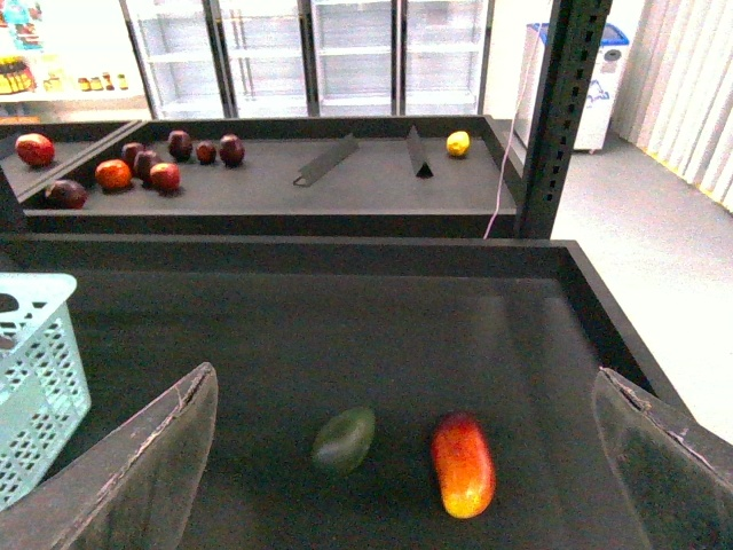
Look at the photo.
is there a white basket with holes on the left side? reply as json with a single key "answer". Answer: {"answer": "yes"}
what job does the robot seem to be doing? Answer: it seems to be picking up or sorting produce in a shop display.
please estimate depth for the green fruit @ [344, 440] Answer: 503 mm.
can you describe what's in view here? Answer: it looks like a shop with black display bins, mostly empty apart from a few bits of produce. the near bin has a dark green oval item and a reddish-orange one, with a white perforated basket on the left, and more red, dark and yellow items sit in the bins behind. there are glass-fronted shelves or fridges at the back and a white chest-like unit on the right.
